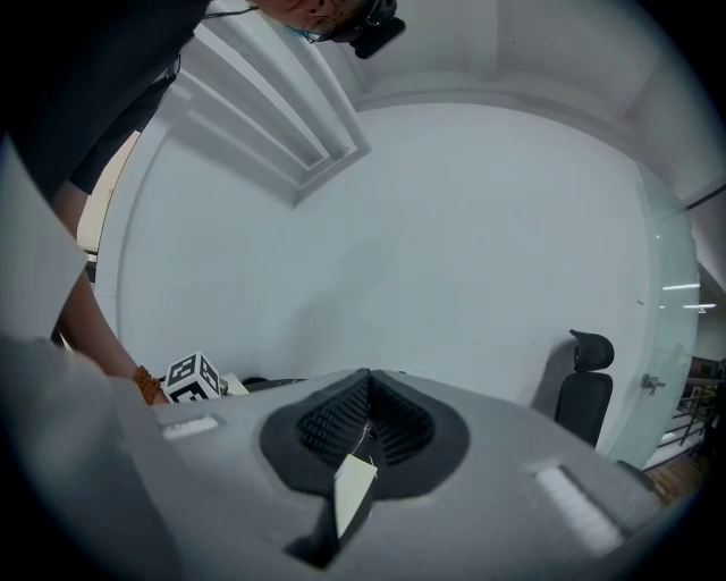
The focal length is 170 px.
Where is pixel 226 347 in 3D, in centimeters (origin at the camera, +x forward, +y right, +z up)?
(92.3, -90.9, -39.6)

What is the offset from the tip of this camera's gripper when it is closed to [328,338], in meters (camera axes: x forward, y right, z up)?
(0.871, -0.202, -0.247)

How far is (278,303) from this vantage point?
1171 millimetres

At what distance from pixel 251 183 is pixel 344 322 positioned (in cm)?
106.3

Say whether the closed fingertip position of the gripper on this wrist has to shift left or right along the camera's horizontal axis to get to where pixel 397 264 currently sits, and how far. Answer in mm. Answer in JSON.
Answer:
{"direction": "right", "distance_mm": 179}

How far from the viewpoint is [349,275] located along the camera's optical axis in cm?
96.2

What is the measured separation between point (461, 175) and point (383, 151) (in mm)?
531

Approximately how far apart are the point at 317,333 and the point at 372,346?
1.195 ft

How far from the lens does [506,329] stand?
2.079ft

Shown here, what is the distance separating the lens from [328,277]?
40.07 inches

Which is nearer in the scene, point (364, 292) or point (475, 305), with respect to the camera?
point (475, 305)

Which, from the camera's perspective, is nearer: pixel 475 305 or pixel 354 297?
pixel 475 305

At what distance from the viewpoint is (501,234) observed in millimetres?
671

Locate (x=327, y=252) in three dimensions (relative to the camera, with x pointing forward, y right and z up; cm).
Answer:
(103.9, -22.7, 22.0)

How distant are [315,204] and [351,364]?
1077mm

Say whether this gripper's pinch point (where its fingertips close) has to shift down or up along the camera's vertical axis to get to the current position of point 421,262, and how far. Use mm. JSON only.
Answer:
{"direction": "up", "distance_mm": 177}

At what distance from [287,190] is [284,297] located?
0.82 m

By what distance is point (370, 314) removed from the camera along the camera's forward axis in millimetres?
891

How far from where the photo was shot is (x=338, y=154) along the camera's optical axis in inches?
42.66

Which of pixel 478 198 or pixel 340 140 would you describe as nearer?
pixel 478 198

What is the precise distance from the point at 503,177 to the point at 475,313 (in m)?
0.74

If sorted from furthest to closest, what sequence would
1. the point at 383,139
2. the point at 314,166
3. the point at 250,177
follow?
1. the point at 314,166
2. the point at 383,139
3. the point at 250,177

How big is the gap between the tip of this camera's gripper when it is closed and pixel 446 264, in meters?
0.79

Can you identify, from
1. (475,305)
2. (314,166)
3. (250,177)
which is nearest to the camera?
(475,305)

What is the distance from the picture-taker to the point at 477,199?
0.72m

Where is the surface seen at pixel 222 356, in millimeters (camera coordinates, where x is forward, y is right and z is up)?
(902, -931, -456)

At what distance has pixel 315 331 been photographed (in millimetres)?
1018
